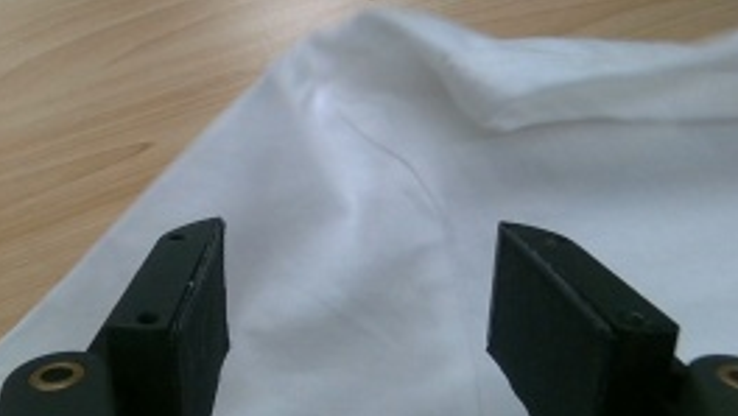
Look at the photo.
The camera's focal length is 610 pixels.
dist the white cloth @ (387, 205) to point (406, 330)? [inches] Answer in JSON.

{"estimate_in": 1.5}

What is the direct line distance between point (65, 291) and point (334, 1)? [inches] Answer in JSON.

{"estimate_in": 5.3}

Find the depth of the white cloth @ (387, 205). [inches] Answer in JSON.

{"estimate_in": 6.5}

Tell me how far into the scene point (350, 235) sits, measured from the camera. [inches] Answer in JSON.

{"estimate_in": 6.3}

